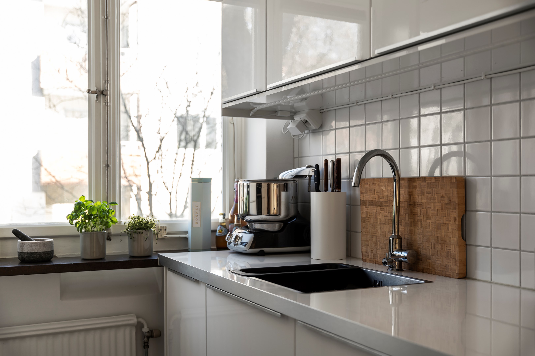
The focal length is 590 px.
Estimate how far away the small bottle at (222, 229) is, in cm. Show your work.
Edge pixels: (223, 213), (220, 249)
Actual span ≈ 16.6 cm
Apparent span = √((223 - 220)² + (249 - 213)²) = 36 px
Depth = focal length × actual span / apparent span = 590 × 16.6 / 36 = 272.1 cm
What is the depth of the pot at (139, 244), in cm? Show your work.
Edge pixels: (140, 230), (140, 256)
Actual span ≈ 10.9 cm
Apparent span = 256 - 230 = 26 px
Depth = focal length × actual span / apparent span = 590 × 10.9 / 26 = 247.3 cm
